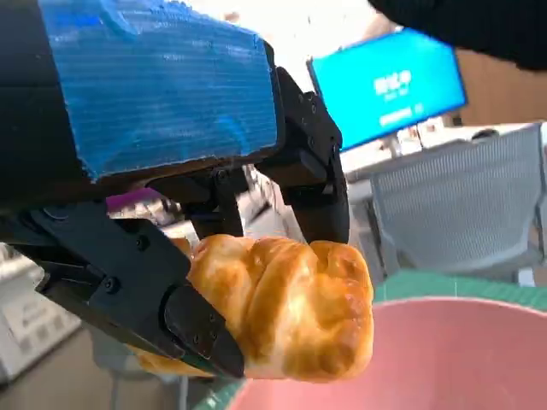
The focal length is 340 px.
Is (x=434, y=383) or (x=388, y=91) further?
(x=388, y=91)

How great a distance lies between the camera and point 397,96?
1.252m

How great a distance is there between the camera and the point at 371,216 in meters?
1.044

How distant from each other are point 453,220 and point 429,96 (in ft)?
1.852

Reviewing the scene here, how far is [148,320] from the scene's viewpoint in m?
0.086

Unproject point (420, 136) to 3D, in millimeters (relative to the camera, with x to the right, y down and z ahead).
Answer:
(625, -299, 1404)

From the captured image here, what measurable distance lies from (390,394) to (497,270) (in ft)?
3.090

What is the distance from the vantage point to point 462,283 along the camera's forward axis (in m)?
0.417

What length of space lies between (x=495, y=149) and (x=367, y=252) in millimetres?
460

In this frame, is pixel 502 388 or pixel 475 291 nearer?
pixel 502 388

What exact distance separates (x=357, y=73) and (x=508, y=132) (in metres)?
0.554

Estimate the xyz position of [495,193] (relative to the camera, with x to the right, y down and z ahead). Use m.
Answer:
(0.617, -0.038, 0.920)

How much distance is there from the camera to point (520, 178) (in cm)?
89.2

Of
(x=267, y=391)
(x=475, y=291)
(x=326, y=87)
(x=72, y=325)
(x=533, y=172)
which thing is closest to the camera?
(x=267, y=391)

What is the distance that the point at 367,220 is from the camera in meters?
1.058

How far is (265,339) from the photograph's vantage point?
0.346 ft

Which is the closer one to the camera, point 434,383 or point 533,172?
point 434,383

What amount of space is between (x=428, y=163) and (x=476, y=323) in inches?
32.07

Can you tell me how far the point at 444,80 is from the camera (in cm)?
128.0

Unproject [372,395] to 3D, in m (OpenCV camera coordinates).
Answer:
(0.069, 0.131, 0.231)

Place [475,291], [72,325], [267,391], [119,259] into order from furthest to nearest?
[72,325] > [475,291] > [267,391] > [119,259]

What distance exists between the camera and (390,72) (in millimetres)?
1242

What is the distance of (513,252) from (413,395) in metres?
0.939
